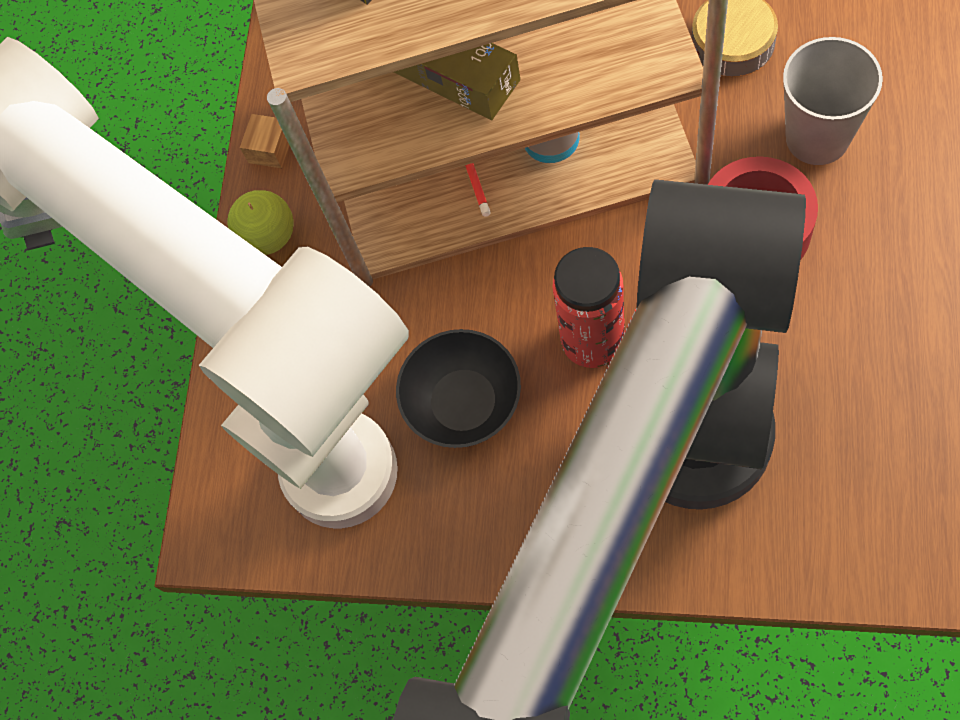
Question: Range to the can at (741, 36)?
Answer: 126.6cm

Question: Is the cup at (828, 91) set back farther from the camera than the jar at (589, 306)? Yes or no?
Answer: Yes

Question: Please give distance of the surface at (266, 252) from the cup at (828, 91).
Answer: 57.4cm

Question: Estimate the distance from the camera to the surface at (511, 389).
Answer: 117.2cm

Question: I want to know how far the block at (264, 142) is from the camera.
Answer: 129.2cm

